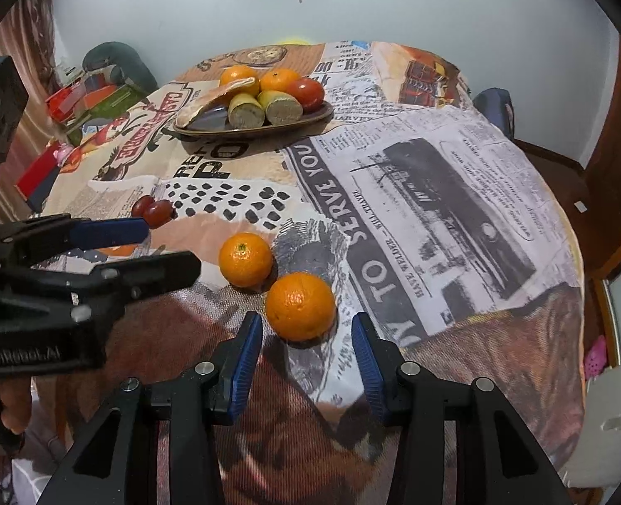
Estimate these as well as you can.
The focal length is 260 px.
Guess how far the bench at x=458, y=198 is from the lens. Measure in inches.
7.2 inches
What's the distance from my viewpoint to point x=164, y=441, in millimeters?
90 millimeters
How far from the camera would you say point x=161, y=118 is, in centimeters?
35.2 centimeters
